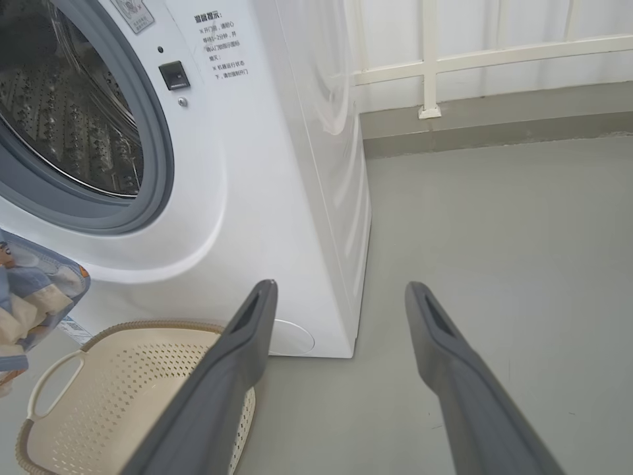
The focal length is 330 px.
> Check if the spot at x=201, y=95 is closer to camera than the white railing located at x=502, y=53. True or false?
True.
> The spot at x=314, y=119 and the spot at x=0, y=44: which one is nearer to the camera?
spot at x=314, y=119
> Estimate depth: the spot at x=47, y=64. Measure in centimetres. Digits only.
49.2
